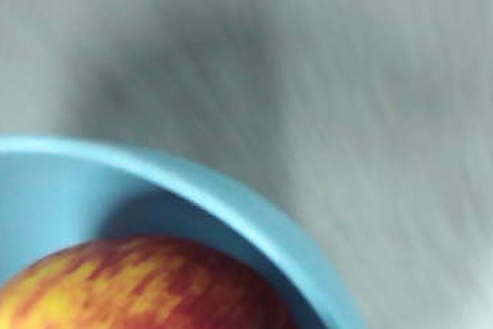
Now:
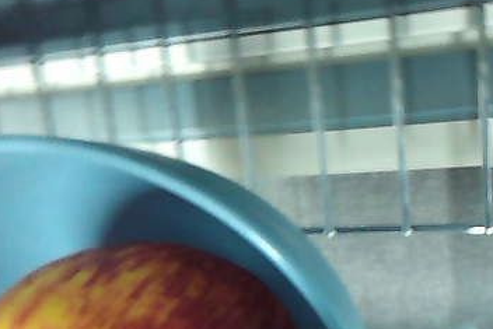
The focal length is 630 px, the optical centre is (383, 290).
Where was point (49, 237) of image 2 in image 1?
moved
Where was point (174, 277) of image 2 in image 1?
moved
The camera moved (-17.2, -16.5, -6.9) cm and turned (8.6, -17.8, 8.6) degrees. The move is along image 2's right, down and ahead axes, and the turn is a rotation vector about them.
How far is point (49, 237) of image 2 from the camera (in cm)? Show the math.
In image 1: it moved, so can't triangulate
Estimated depth: about 14.4 cm
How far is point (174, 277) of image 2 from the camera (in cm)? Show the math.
In image 1: it moved, so can't triangulate
Estimated depth: about 12.6 cm
